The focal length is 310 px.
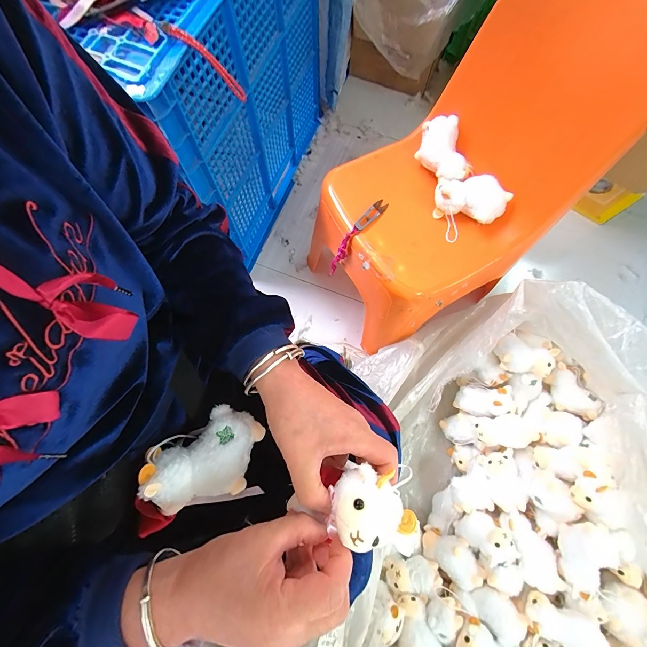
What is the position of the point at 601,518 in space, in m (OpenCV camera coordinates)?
(0.473, 0.332, 0.526)

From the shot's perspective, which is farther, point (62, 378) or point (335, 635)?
point (335, 635)

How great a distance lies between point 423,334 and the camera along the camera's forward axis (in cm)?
70.3

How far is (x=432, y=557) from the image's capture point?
0.626 metres

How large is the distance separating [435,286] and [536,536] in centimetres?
51.2

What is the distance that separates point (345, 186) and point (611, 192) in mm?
810

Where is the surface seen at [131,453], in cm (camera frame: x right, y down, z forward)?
(-20.3, 13.7, 32.6)

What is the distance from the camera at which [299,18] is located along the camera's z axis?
26.63 inches

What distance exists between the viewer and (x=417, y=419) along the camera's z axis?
67.2 cm

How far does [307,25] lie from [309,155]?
0.306 m

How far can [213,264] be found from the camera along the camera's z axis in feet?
1.037

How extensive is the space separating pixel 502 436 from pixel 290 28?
966mm

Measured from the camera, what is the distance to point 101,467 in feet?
0.910

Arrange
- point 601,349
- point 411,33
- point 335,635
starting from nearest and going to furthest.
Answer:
1. point 335,635
2. point 601,349
3. point 411,33

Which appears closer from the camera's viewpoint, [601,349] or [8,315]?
[8,315]

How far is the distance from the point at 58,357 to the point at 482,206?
619 mm

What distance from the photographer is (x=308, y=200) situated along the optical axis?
952mm

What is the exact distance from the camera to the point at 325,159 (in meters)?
1.004

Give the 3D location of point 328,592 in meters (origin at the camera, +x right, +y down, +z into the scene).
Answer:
(0.003, 0.179, 0.205)

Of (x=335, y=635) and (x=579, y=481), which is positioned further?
(x=579, y=481)

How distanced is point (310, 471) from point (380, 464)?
2.49 inches

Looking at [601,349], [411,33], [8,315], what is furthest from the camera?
[411,33]

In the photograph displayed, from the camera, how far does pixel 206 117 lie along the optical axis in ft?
1.712
